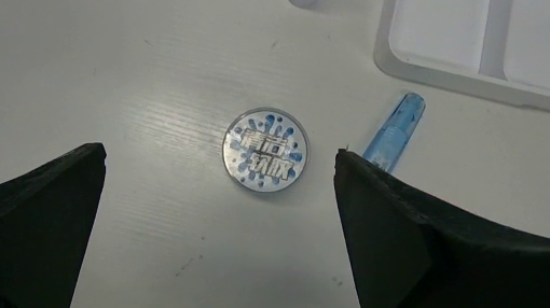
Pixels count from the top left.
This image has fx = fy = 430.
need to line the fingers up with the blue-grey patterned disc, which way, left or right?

right

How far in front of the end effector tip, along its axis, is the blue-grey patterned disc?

3.6 in

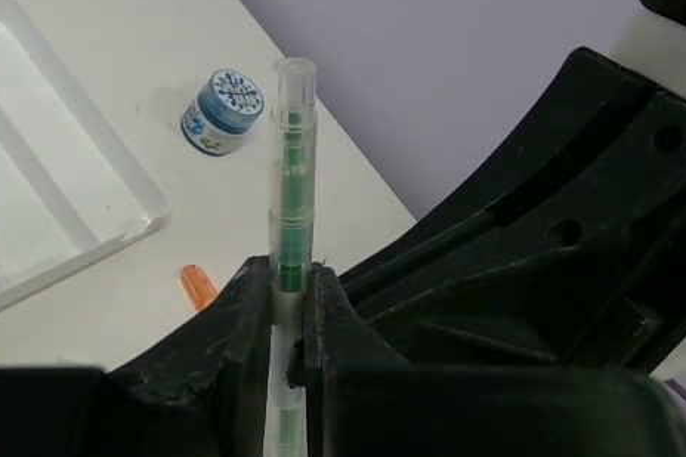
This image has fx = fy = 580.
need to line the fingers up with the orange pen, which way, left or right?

left

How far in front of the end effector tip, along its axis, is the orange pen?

7.9 in

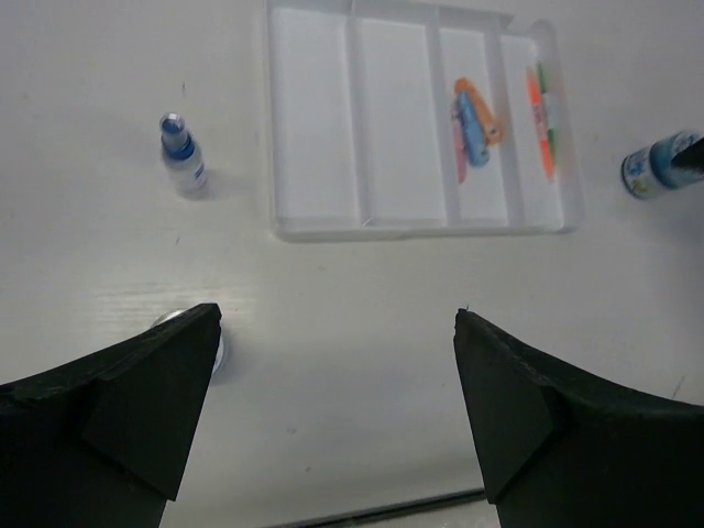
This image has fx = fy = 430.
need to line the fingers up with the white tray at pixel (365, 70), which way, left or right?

right

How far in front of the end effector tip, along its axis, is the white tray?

15.8 in

